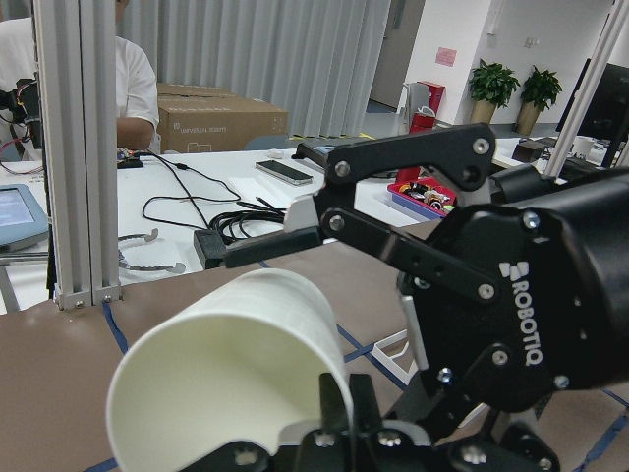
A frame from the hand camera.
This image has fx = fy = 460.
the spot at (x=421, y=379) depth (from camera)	18 cm
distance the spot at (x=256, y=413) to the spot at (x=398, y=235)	11 cm
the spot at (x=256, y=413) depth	21 cm
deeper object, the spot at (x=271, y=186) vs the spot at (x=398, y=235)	the spot at (x=271, y=186)
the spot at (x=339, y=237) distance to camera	17 cm
